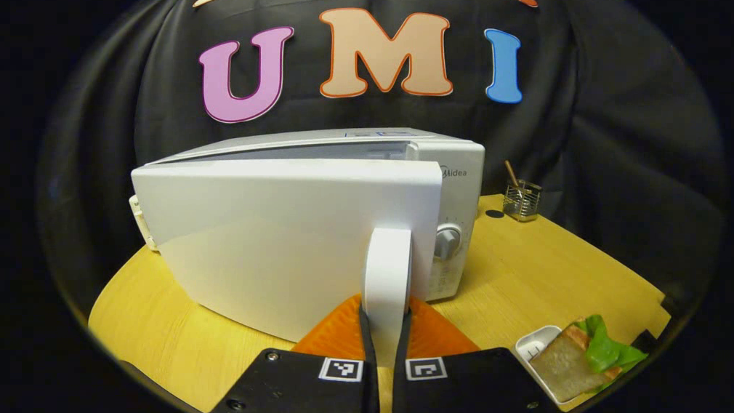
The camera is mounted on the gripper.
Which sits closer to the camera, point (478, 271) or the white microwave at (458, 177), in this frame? The white microwave at (458, 177)
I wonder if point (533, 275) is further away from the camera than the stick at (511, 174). No
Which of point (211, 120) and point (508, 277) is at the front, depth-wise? Point (508, 277)
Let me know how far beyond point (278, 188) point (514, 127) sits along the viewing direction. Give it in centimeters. 45.0 cm
